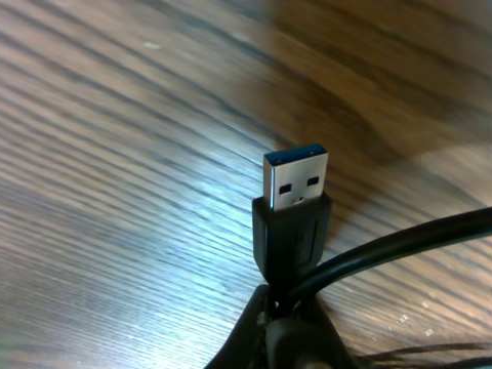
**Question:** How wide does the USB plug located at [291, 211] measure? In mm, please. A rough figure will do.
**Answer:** About 18 millimetres.

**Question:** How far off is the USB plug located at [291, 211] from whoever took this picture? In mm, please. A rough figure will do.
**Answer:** The camera is 79 millimetres from the USB plug located at [291, 211].

